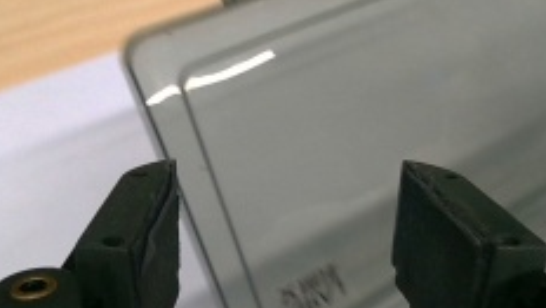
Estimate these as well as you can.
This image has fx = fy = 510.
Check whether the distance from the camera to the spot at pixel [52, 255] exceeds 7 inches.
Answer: Yes.
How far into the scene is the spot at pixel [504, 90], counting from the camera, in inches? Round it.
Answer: About 8 inches.
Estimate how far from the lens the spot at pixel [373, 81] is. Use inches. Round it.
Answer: The camera is 7 inches from the spot at pixel [373, 81].
